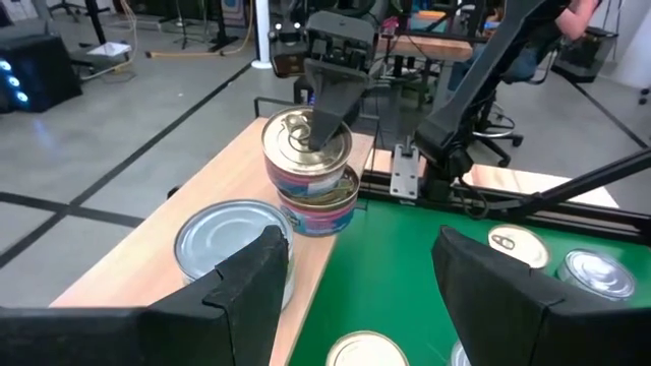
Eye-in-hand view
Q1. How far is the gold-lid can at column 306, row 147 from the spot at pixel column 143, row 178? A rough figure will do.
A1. 2.0 metres

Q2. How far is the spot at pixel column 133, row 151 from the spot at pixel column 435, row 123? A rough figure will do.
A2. 2.3 metres

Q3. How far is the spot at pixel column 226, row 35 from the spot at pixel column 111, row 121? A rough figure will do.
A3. 2.4 metres

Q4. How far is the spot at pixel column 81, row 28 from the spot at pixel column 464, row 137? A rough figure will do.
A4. 5.3 metres

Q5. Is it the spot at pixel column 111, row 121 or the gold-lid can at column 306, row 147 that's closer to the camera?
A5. The gold-lid can at column 306, row 147

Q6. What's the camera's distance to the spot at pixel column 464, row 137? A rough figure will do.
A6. 0.5 metres

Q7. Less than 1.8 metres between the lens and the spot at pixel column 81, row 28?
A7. No

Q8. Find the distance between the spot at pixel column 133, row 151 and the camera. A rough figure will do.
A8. 2.2 metres

